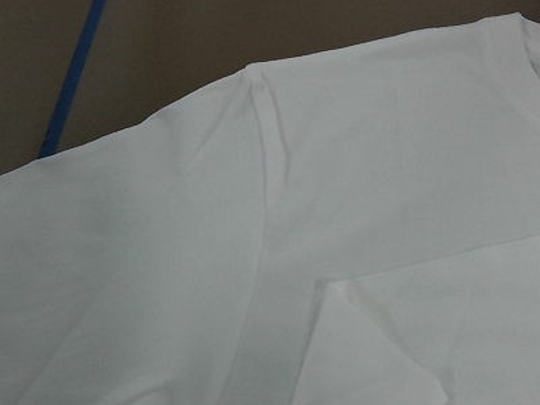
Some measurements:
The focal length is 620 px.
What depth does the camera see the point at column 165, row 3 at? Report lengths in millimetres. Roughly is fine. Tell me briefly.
I'd say 444 mm.
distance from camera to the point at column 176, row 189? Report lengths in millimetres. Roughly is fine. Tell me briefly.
About 367 mm.
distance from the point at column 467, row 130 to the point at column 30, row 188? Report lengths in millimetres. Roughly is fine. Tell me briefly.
They're about 262 mm apart.
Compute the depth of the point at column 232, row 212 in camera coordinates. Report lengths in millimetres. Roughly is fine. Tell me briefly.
Around 355 mm.
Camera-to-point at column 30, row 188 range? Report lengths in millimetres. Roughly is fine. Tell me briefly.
It's about 376 mm away.
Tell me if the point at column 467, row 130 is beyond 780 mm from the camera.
No
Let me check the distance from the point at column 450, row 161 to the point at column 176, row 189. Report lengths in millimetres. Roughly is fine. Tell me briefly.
roughly 160 mm
